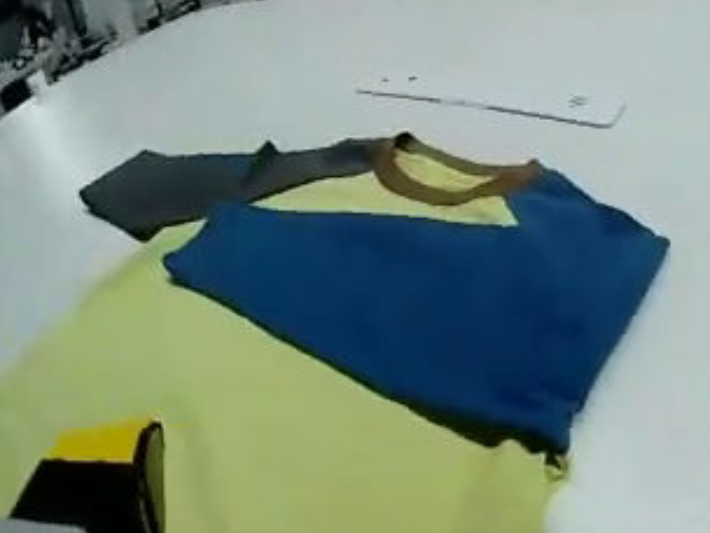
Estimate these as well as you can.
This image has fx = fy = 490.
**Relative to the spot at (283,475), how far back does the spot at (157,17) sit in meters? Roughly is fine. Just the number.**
5.09

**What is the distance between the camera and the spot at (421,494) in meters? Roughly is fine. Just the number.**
0.19

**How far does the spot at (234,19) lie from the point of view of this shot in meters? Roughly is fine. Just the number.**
1.29

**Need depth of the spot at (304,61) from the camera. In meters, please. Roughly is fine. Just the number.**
0.71

